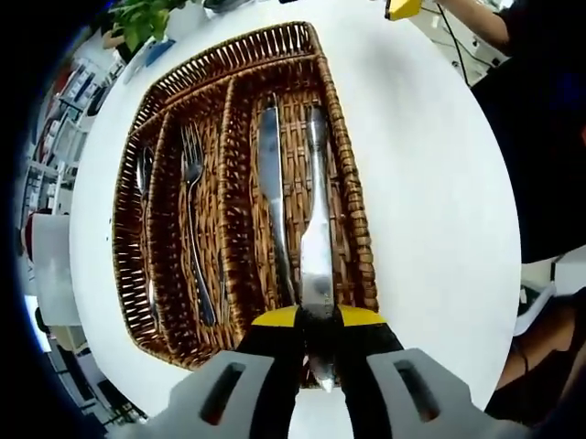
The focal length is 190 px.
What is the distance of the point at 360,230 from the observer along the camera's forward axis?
100 millimetres

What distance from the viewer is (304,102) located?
0.530ft

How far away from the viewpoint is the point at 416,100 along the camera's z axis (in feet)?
0.513

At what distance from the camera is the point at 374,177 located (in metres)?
0.154

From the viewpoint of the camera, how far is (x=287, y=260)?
0.148 m

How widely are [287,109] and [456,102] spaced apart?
0.205m

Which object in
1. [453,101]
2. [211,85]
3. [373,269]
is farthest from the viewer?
[453,101]

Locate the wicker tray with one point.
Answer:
(343, 183)

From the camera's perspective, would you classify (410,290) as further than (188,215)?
No

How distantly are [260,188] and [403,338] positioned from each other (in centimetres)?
18.2

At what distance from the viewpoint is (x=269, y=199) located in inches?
6.07

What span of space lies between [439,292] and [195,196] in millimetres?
245

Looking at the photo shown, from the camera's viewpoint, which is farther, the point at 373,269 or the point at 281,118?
the point at 281,118

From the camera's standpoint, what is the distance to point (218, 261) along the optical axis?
156 mm

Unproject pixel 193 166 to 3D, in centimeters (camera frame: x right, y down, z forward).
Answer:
(-12.2, -6.0, 16.6)

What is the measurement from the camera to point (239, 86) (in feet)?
0.454

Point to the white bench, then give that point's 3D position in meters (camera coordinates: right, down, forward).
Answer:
(430,201), at (0.104, -0.021, 0.146)

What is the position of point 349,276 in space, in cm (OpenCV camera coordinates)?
(2.9, 3.9, 14.1)

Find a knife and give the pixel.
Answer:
[315,238]

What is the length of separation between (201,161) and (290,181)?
0.100 meters
